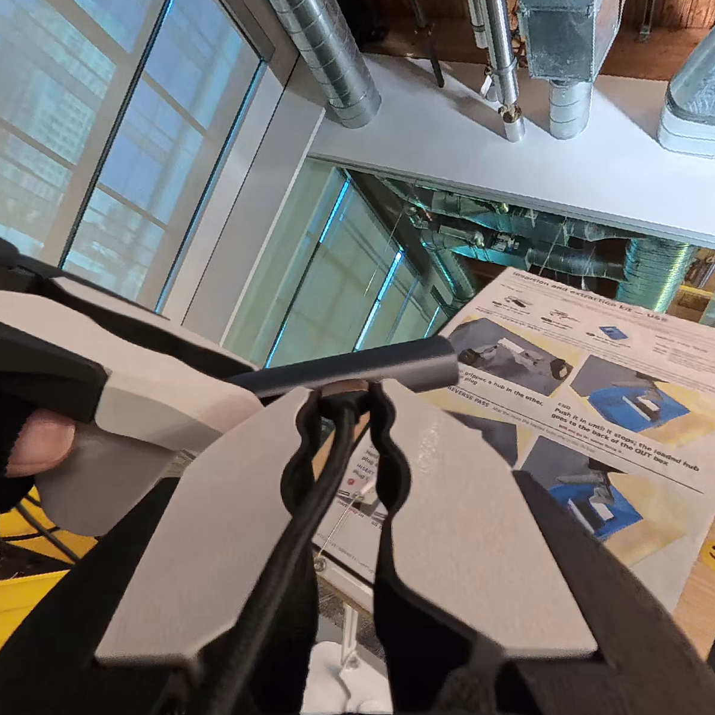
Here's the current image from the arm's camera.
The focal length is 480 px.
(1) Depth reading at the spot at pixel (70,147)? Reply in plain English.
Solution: The spot at pixel (70,147) sits 9.0ft from the camera.
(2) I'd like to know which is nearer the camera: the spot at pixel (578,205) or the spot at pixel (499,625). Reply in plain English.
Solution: Comparing the spot at pixel (578,205) and the spot at pixel (499,625), the smaller distance from the camera belongs to the spot at pixel (499,625).
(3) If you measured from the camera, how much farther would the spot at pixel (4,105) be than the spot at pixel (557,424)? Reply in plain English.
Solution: Taking the spot at pixel (557,424) as the reference, the spot at pixel (4,105) is farther away by 6.6ft.
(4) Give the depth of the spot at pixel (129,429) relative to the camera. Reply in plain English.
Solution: From the lens, the spot at pixel (129,429) is about 0.4ft away.
